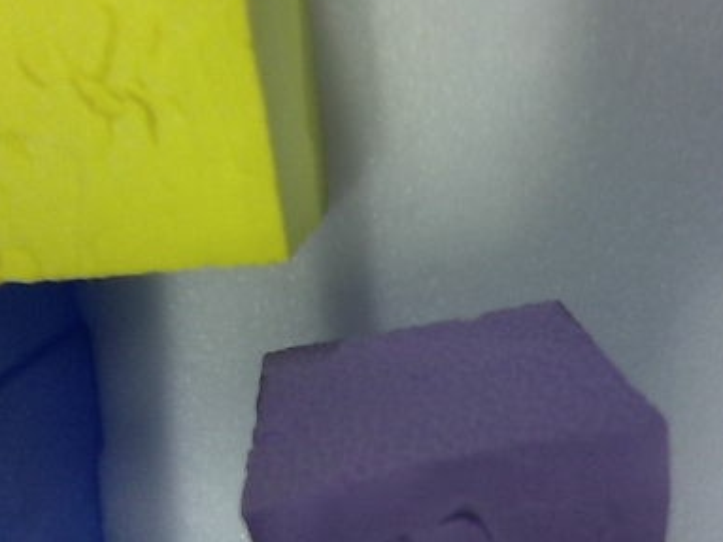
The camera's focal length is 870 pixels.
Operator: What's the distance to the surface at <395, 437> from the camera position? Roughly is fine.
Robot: It's about 5 inches away.
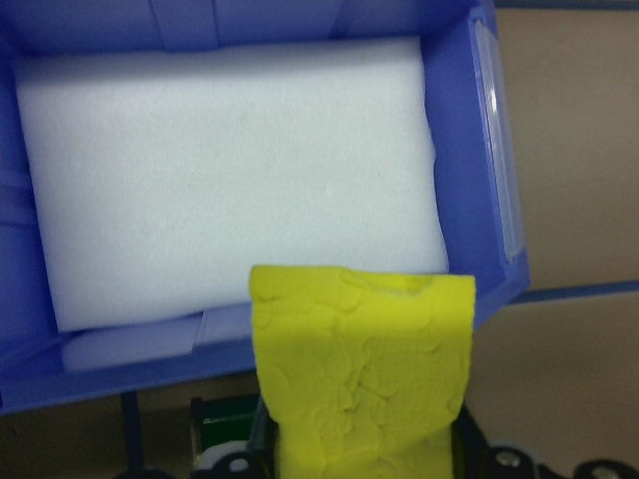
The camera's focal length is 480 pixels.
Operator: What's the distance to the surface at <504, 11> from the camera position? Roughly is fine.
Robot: It's about 15 inches away.
